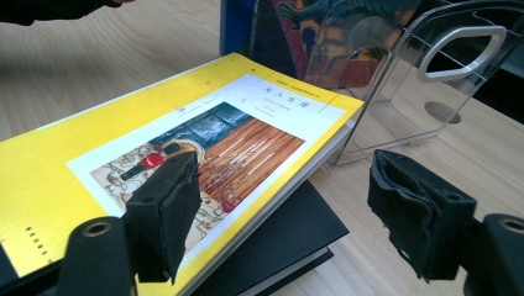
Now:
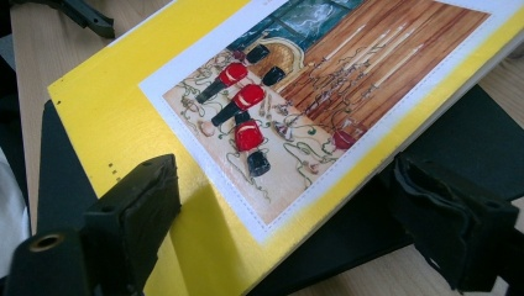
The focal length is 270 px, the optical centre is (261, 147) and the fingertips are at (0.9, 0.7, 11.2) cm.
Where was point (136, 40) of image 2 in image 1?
[67, 127]
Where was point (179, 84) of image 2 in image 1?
[106, 165]
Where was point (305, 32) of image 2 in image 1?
[206, 138]
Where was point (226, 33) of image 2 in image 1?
[149, 132]
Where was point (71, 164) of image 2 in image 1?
out of view
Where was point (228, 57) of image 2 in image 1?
[149, 149]
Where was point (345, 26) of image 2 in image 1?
[232, 137]
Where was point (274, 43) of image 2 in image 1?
[185, 143]
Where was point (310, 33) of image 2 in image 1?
[209, 139]
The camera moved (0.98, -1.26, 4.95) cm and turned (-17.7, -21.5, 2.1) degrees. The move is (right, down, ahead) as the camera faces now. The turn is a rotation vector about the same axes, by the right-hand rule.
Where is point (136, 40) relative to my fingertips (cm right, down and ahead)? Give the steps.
Match in image 1: (67, 127)
Lens distortion: small
Without the rotation = (67, 127) rotated by (17.7, 21.5, -2.1) degrees = (184, 54)
Disparity in x = 184 − 136 = 48 px
Pixels from centre = 184 − 261 = -77 px
Depth = (focal length × move right − pixels from centre × move ahead) ÷ disparity = (270 × 0.98 − (-77) × 4.95) ÷ 48 = (264.6 − (-381.15)) ÷ 48 = 645.75 ÷ 48 = 13.5 cm
Right of the camera ≈ -6.3 cm
Down from the camera ≈ -5.5 cm
From the fingertips = (right, down, depth) − fingertips = (-6.3, -5.5, 13.5) − (0.9, 0.7, 11.2) = (-7.2, -6.2, 2.3) cm
If I closed now, would that point be between the fingertips? no
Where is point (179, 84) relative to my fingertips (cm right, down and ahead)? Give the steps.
Match in image 1: (106, 165)
Lens distortion: small
Without the rotation = (106, 165) rotated by (17.7, 21.5, -2.1) degrees = (219, 86)
Disparity in x = 219 − 179 = 40 px
Pixels from centre = 219 − 261 = -42 px
Depth = (focal length × move right − pixels from centre × move ahead) ÷ disparity = (270 × 0.98 − (-42) × 4.95) ÷ 40 = (264.6 − (-207.9)) ÷ 40 = 472.5 ÷ 40 = 11.8 cm
Right of the camera = (x − centre x) × depth ÷ focal length = (179 − 261) × 11.8 ÷ 270 = -3.6 cm
Down from the camera = (y − centre y) × depth ÷ focal length = (84 − 147) × 11.8 ÷ 270 = -2.8 cm
From the fingertips = (right, down, depth) − fingertips = (-3.6, -2.8, 11.8) − (0.9, 0.7, 11.2) = (-4.5, -3.5, 0.6) cm
If I closed now, would that point be between the fingertips? no
